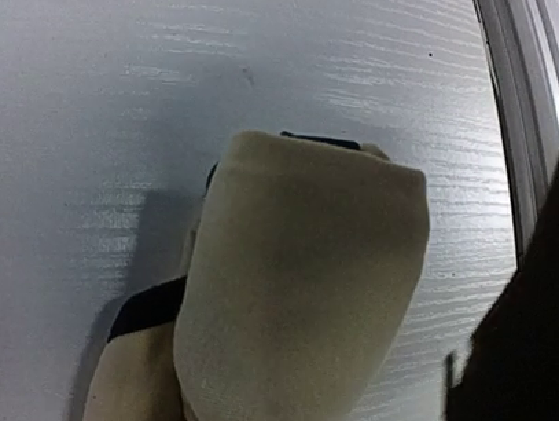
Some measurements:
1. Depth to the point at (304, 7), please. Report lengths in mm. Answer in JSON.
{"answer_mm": 137}
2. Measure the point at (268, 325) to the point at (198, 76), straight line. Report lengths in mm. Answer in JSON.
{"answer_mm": 73}
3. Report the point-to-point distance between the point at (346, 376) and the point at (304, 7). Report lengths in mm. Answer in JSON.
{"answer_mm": 111}
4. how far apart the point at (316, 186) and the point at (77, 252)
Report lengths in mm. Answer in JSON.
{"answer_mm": 57}
